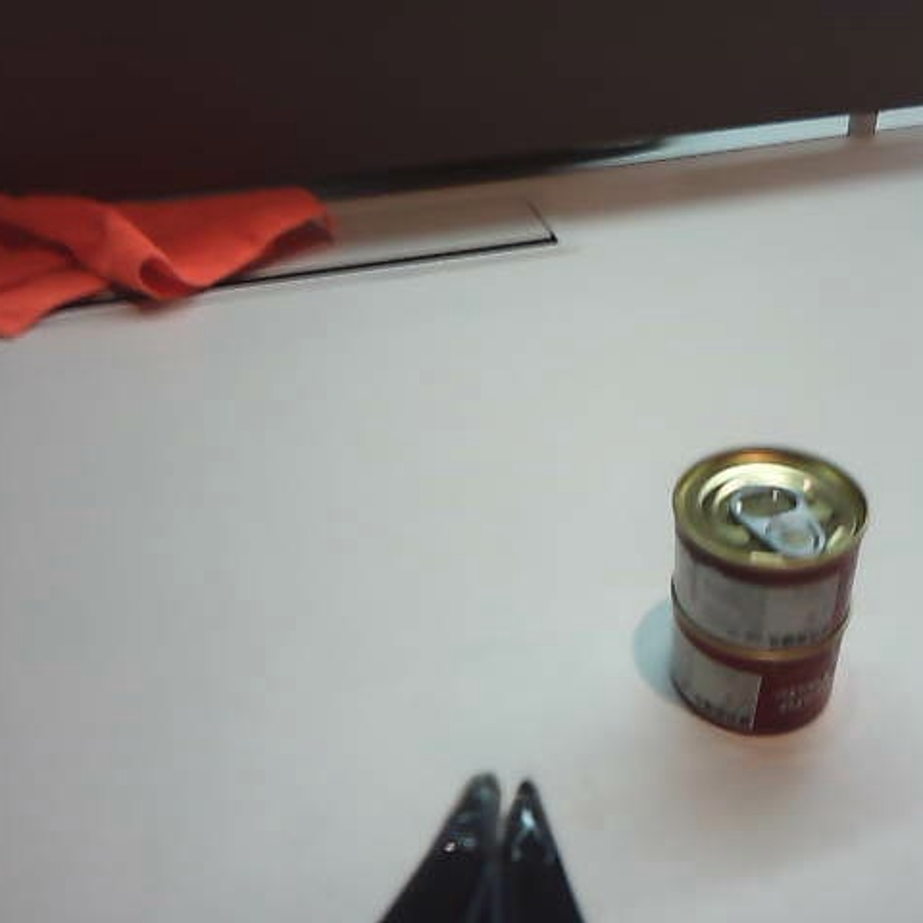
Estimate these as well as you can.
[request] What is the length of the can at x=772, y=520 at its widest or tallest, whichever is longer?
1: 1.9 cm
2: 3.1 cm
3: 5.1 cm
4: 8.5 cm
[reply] 4
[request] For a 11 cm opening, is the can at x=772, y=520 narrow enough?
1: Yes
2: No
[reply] 1
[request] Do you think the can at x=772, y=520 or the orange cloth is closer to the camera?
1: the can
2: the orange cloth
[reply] 1
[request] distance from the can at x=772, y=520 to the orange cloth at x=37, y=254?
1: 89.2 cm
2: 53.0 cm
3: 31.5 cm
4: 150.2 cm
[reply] 2
